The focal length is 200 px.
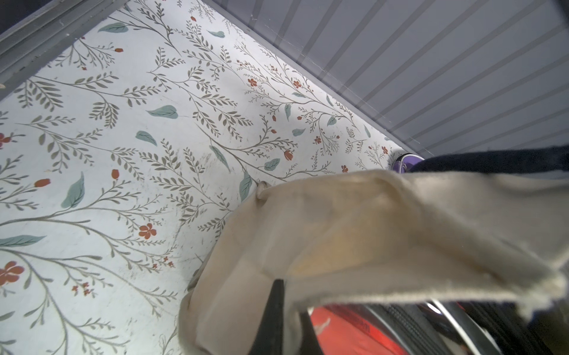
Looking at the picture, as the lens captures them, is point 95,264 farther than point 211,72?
No

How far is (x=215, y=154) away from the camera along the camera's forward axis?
0.854ft

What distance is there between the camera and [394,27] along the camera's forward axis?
0.336 meters

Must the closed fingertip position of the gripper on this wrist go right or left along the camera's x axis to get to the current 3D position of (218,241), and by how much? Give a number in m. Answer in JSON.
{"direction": "left", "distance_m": 0.075}

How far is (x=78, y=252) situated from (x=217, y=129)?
0.181 m

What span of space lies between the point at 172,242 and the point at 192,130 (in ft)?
0.427

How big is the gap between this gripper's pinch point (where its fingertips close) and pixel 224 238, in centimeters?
15.4

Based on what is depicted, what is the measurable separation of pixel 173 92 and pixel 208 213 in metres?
0.156

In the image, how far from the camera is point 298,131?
0.343 meters

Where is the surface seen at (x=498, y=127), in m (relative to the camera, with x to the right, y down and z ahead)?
(0.467, -0.100, 0.435)

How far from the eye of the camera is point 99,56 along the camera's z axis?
0.232 m

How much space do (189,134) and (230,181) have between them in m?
0.075

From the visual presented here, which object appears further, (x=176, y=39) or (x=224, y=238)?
(x=176, y=39)

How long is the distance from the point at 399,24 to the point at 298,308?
425 millimetres

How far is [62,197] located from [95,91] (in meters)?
0.113

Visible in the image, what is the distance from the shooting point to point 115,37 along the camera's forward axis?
0.814 feet

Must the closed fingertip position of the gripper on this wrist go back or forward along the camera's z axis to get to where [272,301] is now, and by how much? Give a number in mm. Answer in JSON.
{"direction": "back", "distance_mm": 17}

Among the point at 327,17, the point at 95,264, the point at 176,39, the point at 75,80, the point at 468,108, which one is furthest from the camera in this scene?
the point at 468,108

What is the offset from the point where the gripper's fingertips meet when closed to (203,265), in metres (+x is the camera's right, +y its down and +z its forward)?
(-0.087, 0.039, 0.119)

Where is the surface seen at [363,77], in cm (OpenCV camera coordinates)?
(16.6, -19.5, 41.8)

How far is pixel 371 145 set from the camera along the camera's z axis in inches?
16.93

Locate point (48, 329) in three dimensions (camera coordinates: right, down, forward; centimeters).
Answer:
(-18.3, 11.1, 15.4)

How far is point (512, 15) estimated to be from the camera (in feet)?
0.957

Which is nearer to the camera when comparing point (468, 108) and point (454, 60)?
point (454, 60)

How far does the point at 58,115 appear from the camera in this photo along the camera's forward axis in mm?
198

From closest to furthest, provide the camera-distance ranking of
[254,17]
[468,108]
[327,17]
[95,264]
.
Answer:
[95,264]
[327,17]
[254,17]
[468,108]

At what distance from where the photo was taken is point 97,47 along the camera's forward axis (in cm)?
23.5
